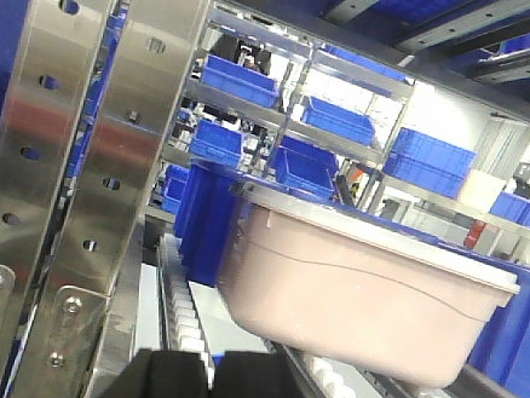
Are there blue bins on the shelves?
Yes, several blue bins.
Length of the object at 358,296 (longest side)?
I'd put the object at 358,296 at 30.3 cm.
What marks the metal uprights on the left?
Rows of punched holes.
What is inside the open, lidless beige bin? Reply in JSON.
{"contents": null, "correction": "The beige bin has a lid on, so its contents can't be seen."}
